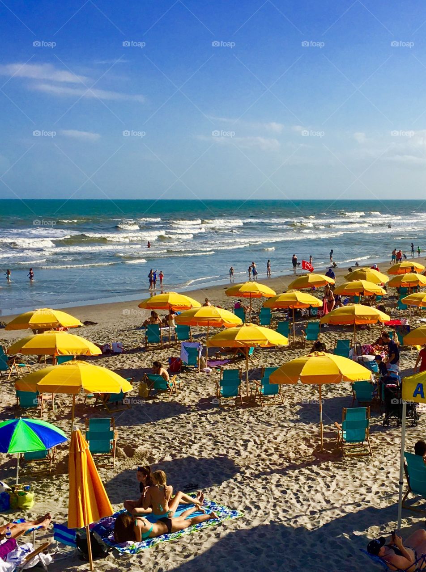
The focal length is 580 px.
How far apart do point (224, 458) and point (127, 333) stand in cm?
978

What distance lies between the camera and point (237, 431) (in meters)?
9.32

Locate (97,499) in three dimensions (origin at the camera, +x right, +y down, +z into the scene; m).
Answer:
(-1.11, 2.06, 5.58)

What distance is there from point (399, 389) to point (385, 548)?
4.62 meters

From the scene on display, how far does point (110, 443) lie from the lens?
8.21 m

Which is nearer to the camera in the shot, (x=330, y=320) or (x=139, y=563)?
(x=139, y=563)

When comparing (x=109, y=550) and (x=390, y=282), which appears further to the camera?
(x=390, y=282)

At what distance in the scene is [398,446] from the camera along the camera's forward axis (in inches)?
335

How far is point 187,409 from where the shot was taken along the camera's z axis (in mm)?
10477

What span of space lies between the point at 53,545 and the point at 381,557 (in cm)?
327

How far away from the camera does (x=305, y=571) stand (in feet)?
17.7

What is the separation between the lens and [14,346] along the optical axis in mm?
10180

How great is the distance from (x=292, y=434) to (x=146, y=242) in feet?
155

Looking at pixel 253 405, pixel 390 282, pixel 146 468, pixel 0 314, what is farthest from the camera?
pixel 0 314

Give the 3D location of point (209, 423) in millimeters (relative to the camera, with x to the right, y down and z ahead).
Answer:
(-56, 2309, 9727)

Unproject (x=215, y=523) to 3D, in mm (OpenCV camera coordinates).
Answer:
(22, 2623, 6379)

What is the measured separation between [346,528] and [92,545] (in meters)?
2.64

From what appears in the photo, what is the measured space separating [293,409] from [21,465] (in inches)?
183

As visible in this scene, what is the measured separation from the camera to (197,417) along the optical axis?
10.0 metres

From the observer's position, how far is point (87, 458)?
5562 mm

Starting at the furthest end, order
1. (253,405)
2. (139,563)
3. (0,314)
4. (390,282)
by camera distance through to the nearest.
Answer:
(0,314)
(390,282)
(253,405)
(139,563)

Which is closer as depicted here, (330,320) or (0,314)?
(330,320)

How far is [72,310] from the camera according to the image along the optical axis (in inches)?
922
